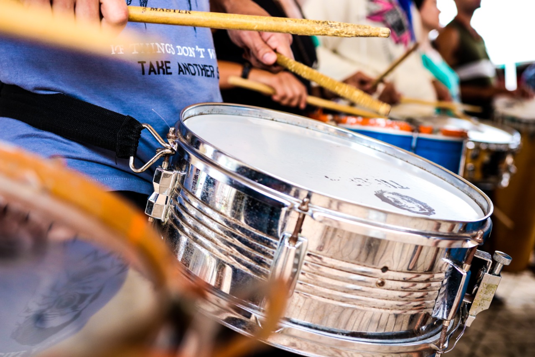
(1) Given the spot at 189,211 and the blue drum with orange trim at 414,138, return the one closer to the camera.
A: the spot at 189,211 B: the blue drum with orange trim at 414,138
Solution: A
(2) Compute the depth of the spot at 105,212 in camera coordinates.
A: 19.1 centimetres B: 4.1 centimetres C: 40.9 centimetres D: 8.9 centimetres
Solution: C
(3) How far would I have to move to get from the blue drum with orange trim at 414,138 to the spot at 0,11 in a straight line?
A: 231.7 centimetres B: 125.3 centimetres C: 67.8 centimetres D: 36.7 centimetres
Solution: C
